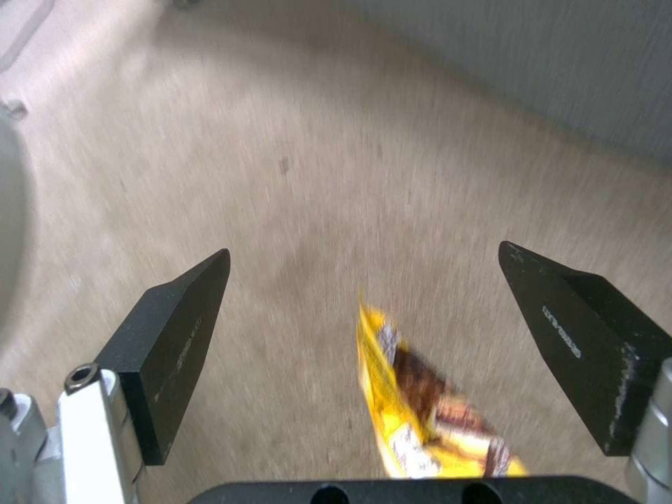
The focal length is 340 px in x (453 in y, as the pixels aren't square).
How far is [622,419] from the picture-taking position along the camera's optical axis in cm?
7.9

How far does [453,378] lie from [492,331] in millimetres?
50

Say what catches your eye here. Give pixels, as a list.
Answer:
- wrapper [420, 403]

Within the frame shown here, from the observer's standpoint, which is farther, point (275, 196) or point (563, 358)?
point (275, 196)

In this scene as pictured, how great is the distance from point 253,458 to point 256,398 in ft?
0.145

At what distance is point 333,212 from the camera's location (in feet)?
1.391

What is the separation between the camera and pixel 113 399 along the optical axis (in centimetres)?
7.2

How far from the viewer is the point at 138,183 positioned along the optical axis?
0.558 meters

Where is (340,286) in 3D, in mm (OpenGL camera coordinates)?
(3, -24, -378)

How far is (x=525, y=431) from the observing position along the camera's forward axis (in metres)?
0.270

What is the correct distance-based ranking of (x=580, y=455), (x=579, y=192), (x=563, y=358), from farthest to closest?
(x=579, y=192)
(x=580, y=455)
(x=563, y=358)

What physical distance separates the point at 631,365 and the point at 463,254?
290 millimetres

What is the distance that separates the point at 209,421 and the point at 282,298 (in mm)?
122

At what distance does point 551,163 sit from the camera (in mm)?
364

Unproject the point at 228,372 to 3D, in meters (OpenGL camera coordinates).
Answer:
(-0.120, -0.095, -0.373)

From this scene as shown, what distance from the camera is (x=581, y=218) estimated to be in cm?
33.5

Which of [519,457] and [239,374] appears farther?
[239,374]

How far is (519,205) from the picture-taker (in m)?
0.359
